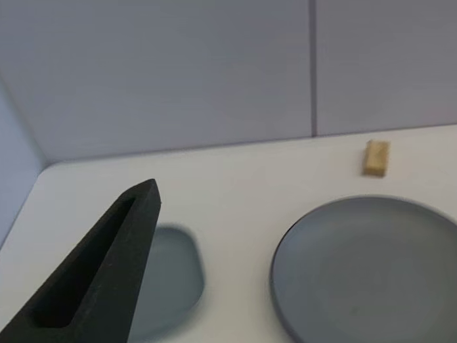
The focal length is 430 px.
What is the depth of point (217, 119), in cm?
59.8
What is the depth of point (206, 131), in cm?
61.1
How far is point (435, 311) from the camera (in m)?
0.41
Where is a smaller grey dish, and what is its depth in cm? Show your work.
Position in the image: (173, 276)
Edges: (161, 331), (186, 232)
Span in the image = √((186 − 161)² + (331 − 232)²) = 102 px
True span ≈ 11.3 cm
Distance from the camera = focal length × true span ÷ span in the image = 430 × 11.3 ÷ 102 = 47.6 cm
